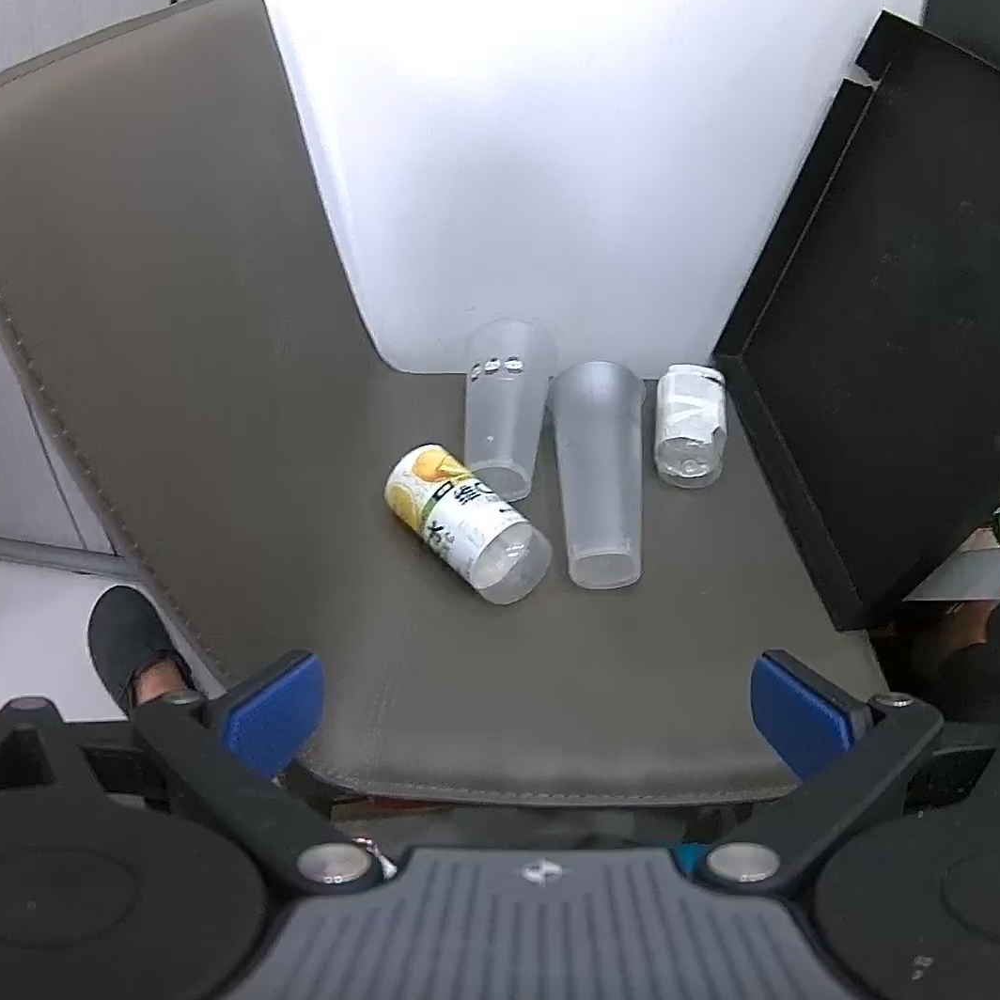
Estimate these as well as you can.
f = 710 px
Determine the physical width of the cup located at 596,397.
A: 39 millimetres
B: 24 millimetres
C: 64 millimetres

C: 64 millimetres

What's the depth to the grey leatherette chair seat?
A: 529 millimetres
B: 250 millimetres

B: 250 millimetres

